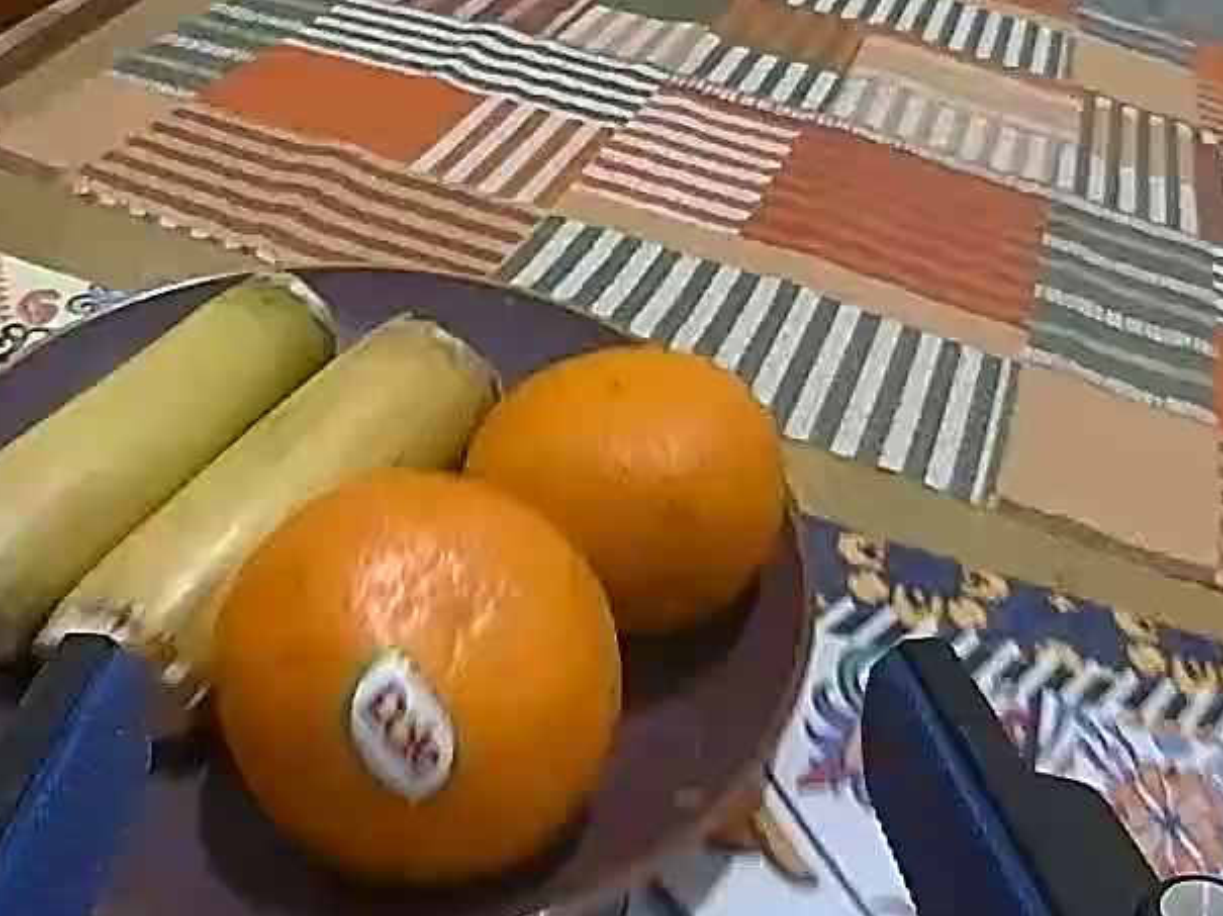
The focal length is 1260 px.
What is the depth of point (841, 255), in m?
0.720
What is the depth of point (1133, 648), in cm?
26.0
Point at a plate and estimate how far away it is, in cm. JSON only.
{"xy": [203, 886], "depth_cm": 19.1}
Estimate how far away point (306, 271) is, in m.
0.324
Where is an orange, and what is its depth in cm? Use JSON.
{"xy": [415, 676], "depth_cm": 17.3}
